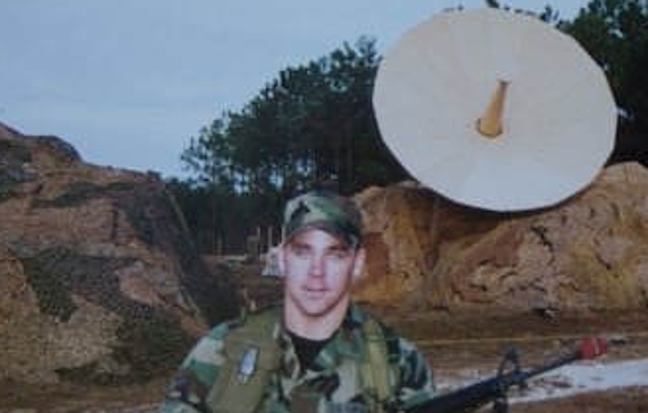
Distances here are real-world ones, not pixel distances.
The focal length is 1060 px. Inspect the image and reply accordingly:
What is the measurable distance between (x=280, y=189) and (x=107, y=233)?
44.5 m

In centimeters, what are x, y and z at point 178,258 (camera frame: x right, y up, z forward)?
(-223, -81, 1649)

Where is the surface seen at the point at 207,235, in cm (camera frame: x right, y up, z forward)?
(-691, -172, 6400)

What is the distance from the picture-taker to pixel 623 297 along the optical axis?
22408 mm

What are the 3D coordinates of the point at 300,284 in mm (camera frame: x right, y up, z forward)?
(-59, -198, 2700)

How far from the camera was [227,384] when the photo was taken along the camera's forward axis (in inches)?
107

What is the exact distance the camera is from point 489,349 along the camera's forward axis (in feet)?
54.8

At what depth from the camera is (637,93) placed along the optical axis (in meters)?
43.6

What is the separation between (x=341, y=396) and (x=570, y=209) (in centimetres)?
2158

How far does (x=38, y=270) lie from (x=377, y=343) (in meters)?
12.3

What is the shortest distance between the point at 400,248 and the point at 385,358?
2374 cm

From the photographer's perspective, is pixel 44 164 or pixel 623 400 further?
pixel 44 164

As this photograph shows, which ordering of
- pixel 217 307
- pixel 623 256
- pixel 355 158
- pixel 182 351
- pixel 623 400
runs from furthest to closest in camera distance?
pixel 355 158 → pixel 623 256 → pixel 217 307 → pixel 182 351 → pixel 623 400

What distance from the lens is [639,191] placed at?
2571 cm

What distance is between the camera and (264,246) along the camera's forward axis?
2145 inches

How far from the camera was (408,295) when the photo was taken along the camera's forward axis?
25.4 meters

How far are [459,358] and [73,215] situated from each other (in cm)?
591

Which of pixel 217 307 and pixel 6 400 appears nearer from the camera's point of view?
pixel 6 400

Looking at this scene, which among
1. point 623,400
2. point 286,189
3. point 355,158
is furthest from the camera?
point 286,189

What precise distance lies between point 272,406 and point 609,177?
24.4m

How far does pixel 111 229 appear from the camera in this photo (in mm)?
15163

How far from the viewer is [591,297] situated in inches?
879

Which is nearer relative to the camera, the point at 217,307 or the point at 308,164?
the point at 217,307
